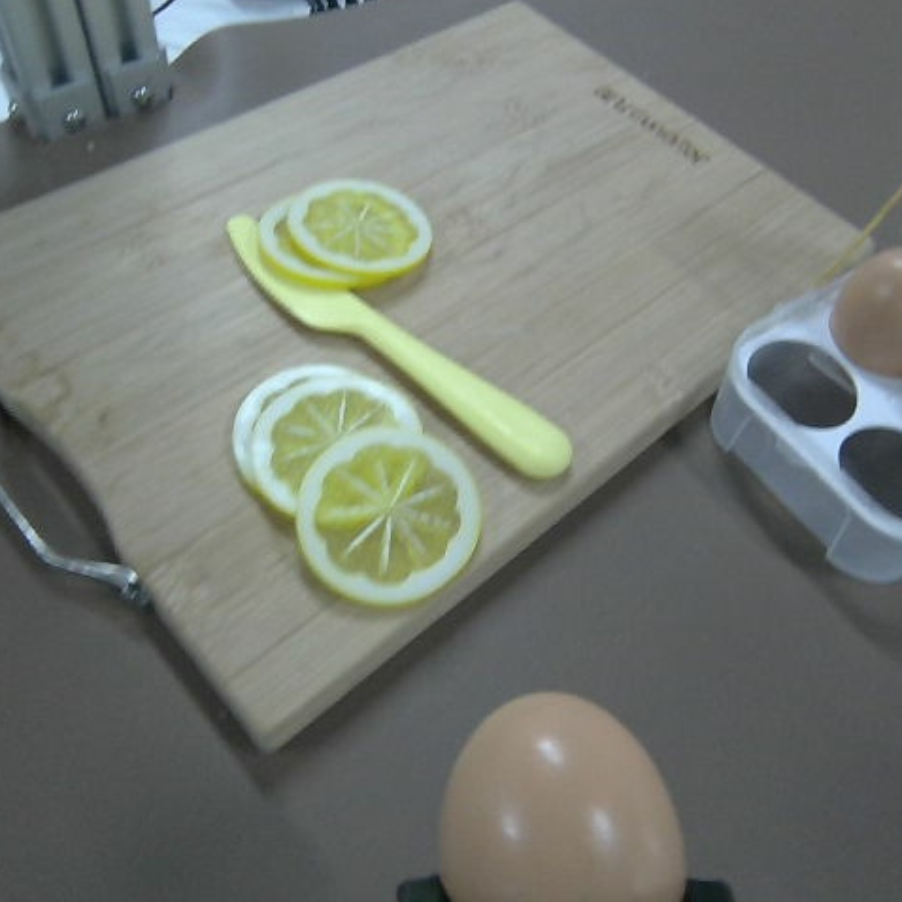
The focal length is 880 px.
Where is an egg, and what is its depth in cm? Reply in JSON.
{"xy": [559, 808], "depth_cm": 14.3}
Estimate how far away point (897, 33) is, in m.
0.546
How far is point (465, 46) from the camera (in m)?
0.462
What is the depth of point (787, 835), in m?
0.258
